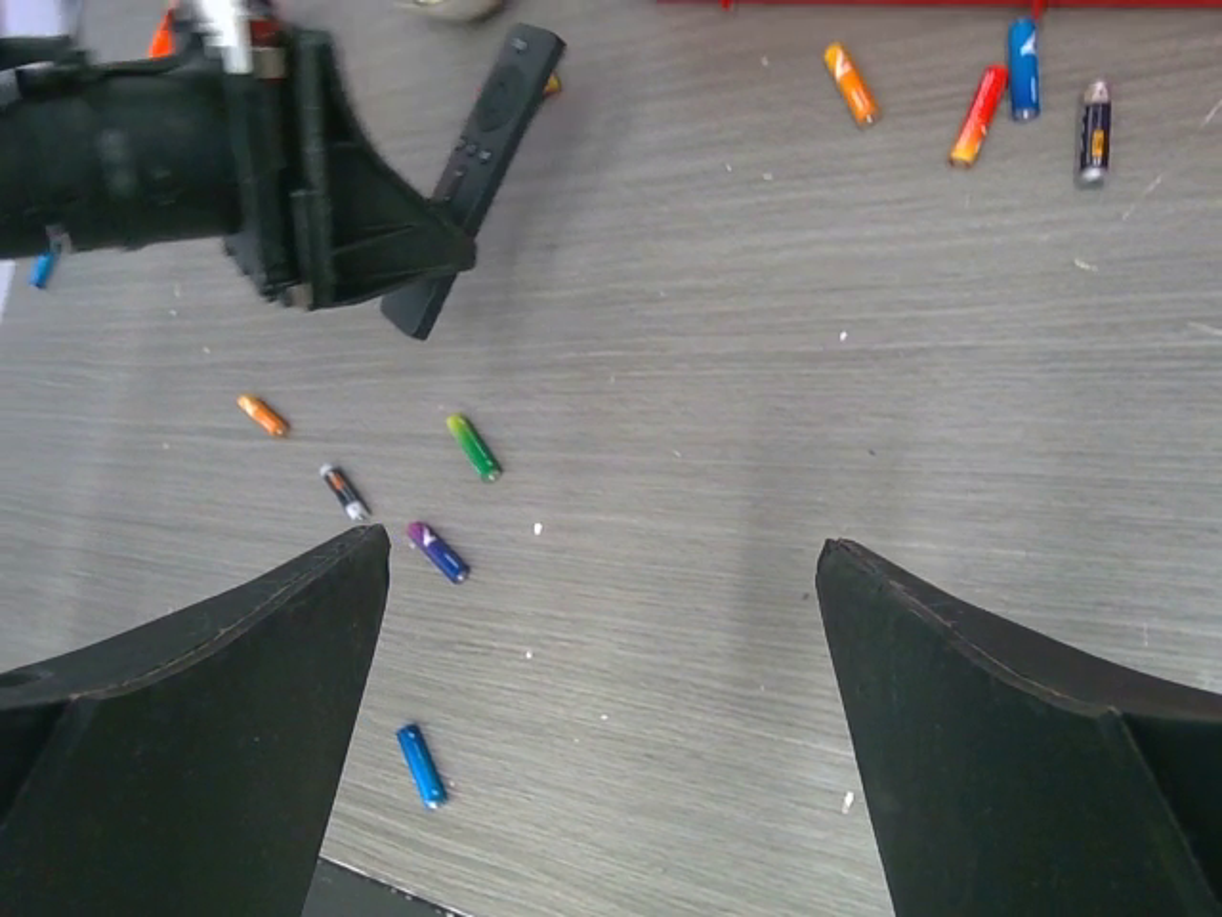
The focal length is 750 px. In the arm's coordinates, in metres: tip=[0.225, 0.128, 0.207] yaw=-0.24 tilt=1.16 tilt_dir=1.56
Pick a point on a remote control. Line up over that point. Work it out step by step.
Remote control: pixel (510, 96)
Going straight down, the gripper lands at: (812, 596)
Error right in the image ≈ -0.100 m
Error up in the image ≈ 0.213 m
Image right, in the arm's axes = (cos(yaw), sin(yaw)) = (cos(-0.24), sin(-0.24)) = (0.971, -0.238)
Image up, in the arm's axes = (-sin(yaw), cos(yaw)) = (0.238, 0.971)
Move = error right · image right + error up · image up = -0.100 · (0.971, -0.238) + 0.213 · (0.238, 0.971) = (-0.046, 0.231) m
New position = tip + move = (0.225, 0.128) + (-0.046, 0.231) = (0.179, 0.359) m
Length of the move = √((-0.046)² + 0.231²) = 0.236 m
Lined up before moving (within 0.02 m)? 0.236 ≥ 0.02, so no
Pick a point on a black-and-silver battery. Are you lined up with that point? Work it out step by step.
Black-and-silver battery: pixel (1096, 100)
Going straight down, the gripper lands at: (812, 596)
Error right in the image ≈ 0.125 m
Error up in the image ≈ 0.191 m
Image right, in the arm's axes = (cos(yaw), sin(yaw)) = (cos(-0.24), sin(-0.24)) = (0.971, -0.238)
Image up, in the arm's axes = (-sin(yaw), cos(yaw)) = (0.238, 0.971)
Move = error right · image right + error up · image up = 0.125 · (0.971, -0.238) + 0.191 · (0.238, 0.971) = (0.167, 0.156) m
New position = tip + move = (0.225, 0.128) + (0.167, 0.156) = (0.392, 0.284) m
Length of the move = √(0.167² + 0.156²) = 0.229 m
Lined up (within 0.02 m)? 0.229 ≥ 0.02, so no
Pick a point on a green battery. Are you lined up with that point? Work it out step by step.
Green battery: pixel (478, 449)
Going straight down, the gripper lands at: (812, 596)
Error right in the image ≈ -0.167 m
Error up in the image ≈ 0.077 m
Image right, in the arm's axes = (cos(yaw), sin(yaw)) = (cos(-0.24), sin(-0.24)) = (0.971, -0.238)
Image up, in the arm's axes = (-sin(yaw), cos(yaw)) = (0.238, 0.971)
Move = error right · image right + error up · image up = -0.167 · (0.971, -0.238) + 0.077 · (0.238, 0.971) = (-0.144, 0.115) m
New position = tip + move = (0.225, 0.128) + (-0.144, 0.115) = (0.081, 0.243) m
Length of the move = √((-0.144)² + 0.115²) = 0.184 m
Lined up (within 0.02 m)? 0.184 ≥ 0.02, so no
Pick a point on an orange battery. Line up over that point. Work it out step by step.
Orange battery: pixel (995, 77)
Going straight down, the gripper lands at: (812, 596)
Error right in the image ≈ 0.091 m
Error up in the image ≈ 0.212 m
Image right, in the arm's axes = (cos(yaw), sin(yaw)) = (cos(-0.24), sin(-0.24)) = (0.971, -0.238)
Image up, in the arm's axes = (-sin(yaw), cos(yaw)) = (0.238, 0.971)
Move = error right · image right + error up · image up = 0.091 · (0.971, -0.238) + 0.212 · (0.238, 0.971) = (0.139, 0.184) m
New position = tip + move = (0.225, 0.128) + (0.139, 0.184) = (0.364, 0.312) m
Length of the move = √(0.139² + 0.184²) = 0.231 m
Lined up before moving (within 0.02 m)? 0.231 ≥ 0.02, so no
